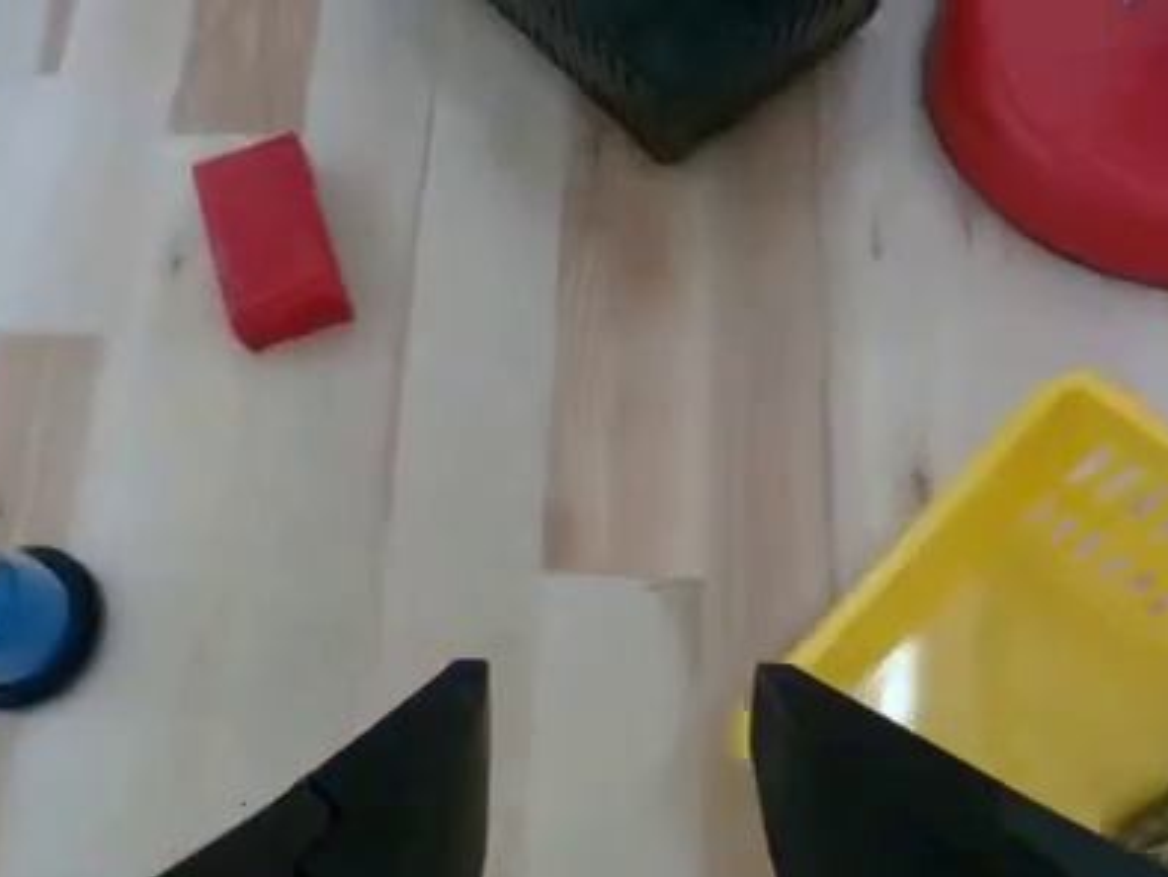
Would you say the red block at [271, 241] is wider than 80 mm?
=> no
What's the depth of the red block at [271, 241] in this frame?
=> 284 mm
